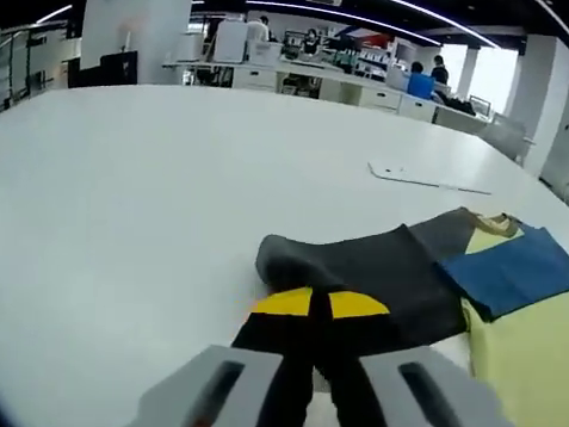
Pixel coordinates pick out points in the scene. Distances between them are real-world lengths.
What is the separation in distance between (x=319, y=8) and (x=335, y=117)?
239.60 inches

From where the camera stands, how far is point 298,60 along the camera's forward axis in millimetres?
4374

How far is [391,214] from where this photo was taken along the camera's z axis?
1.002 feet

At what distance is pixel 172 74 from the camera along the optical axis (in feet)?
7.003

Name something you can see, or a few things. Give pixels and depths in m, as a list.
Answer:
- white table (101,224): 0.223 m

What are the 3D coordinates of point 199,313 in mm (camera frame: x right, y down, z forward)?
(-64, 75, 171)

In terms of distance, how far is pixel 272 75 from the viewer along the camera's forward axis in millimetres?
1880

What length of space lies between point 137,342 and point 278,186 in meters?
0.250

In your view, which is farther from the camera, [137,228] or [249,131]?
[249,131]

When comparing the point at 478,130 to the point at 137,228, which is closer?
the point at 137,228

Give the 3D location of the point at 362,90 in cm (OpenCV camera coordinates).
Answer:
(66.8, -108.2, 195.1)

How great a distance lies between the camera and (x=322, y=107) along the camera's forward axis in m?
0.774

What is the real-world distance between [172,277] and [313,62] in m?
5.196

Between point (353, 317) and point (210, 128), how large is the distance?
0.492 m

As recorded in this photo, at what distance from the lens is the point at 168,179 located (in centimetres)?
31.3

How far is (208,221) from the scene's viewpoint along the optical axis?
0.257 m

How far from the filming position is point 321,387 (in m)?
0.133

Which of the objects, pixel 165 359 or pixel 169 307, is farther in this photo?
pixel 169 307
